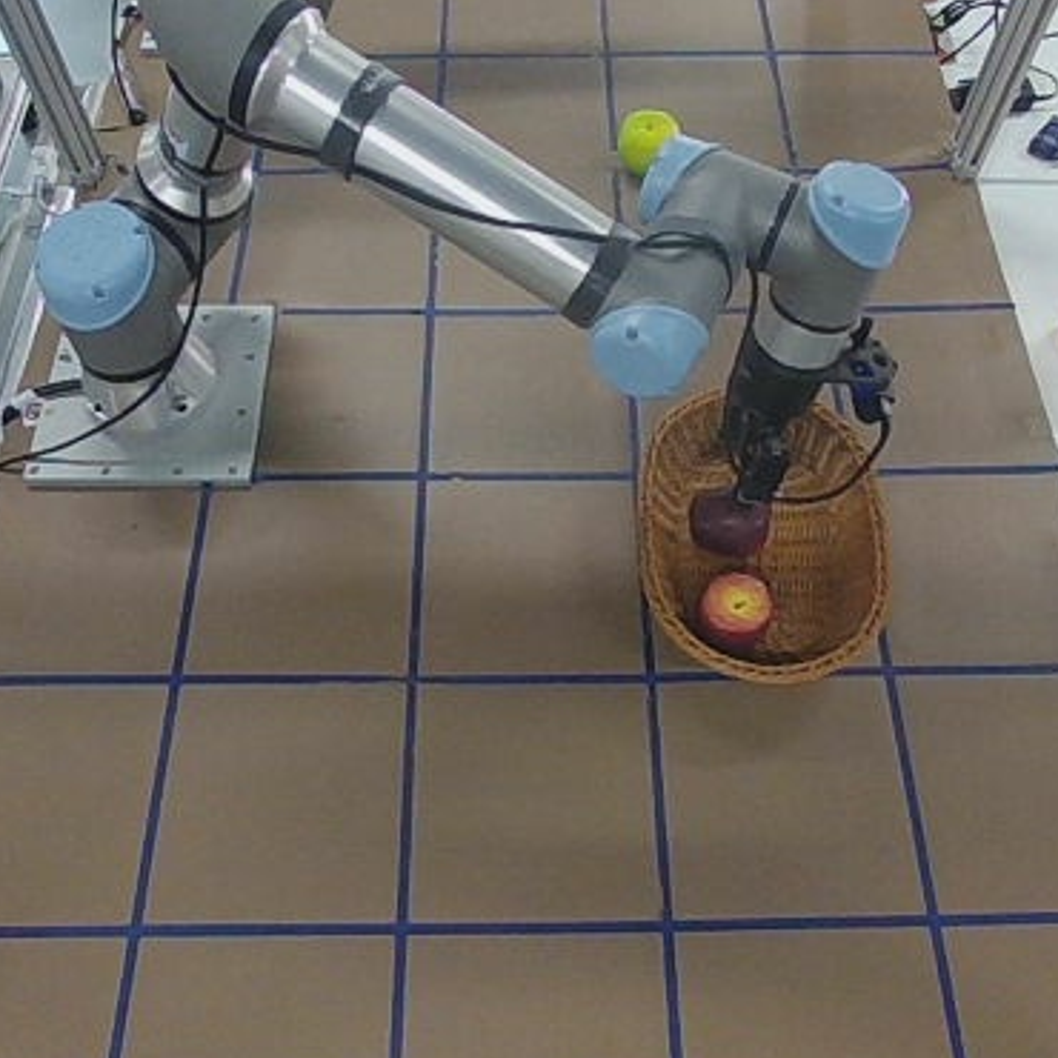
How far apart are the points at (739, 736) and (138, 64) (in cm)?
123.4
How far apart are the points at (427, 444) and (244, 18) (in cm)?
57.0
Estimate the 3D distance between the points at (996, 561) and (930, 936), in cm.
40.0
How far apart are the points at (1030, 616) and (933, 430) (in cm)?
24.0
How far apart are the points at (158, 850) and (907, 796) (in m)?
0.704
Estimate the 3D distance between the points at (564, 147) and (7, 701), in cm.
97.8
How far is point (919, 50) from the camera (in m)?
1.535
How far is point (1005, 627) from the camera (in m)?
1.082
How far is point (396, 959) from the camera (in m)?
0.931
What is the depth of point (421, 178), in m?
0.719
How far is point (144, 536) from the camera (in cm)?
114.5
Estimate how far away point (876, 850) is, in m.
0.975
